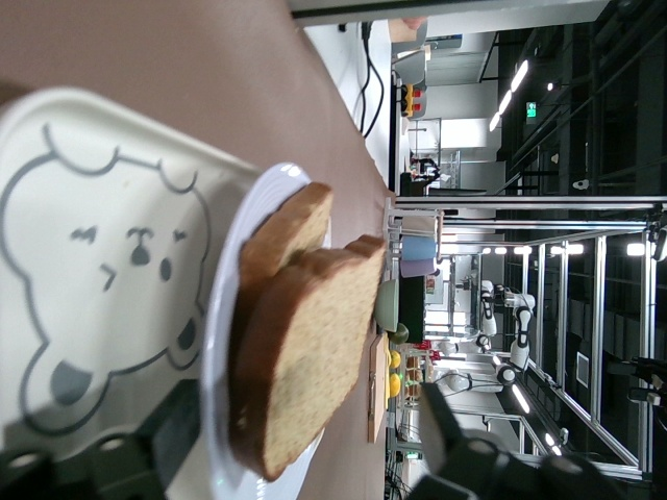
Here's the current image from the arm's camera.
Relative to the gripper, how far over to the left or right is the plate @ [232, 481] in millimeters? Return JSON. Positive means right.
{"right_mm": -37}
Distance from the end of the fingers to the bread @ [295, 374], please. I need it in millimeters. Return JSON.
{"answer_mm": 26}
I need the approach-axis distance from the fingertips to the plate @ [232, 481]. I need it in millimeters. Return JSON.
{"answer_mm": 16}
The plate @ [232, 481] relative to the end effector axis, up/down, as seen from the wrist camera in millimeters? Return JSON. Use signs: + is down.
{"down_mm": 44}
